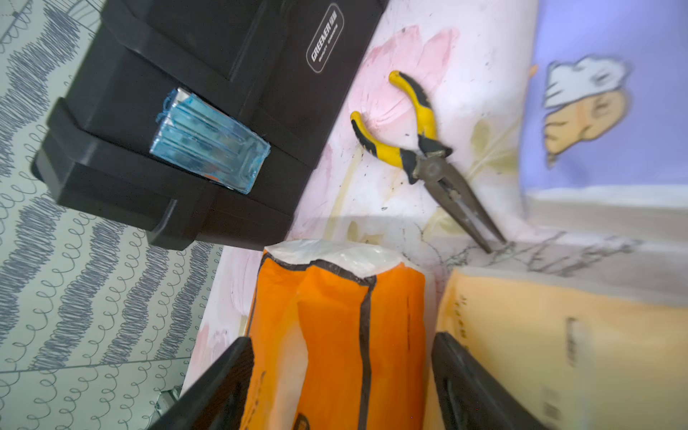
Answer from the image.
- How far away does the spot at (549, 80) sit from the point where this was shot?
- ~9.4 centimeters
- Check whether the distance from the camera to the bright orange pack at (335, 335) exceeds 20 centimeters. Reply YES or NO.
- NO
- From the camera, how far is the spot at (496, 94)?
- ~16.5 centimeters
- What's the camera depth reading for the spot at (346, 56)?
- ~25.1 centimeters
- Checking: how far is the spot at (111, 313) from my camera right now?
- ~29.9 centimeters
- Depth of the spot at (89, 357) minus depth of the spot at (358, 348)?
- ~18.6 centimeters
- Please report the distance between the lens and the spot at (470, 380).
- ~7.0 centimeters
